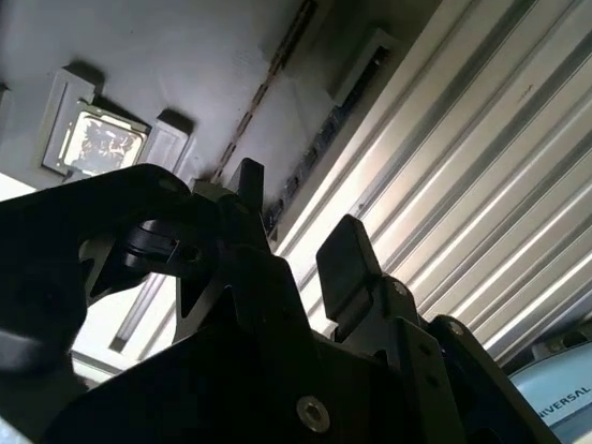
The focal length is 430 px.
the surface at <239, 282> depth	8.7 centimeters
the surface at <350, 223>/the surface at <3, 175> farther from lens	The surface at <3, 175>
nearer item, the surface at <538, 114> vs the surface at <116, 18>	The surface at <116, 18>
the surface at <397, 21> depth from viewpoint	19.3 centimeters
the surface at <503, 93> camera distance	21.6 centimeters
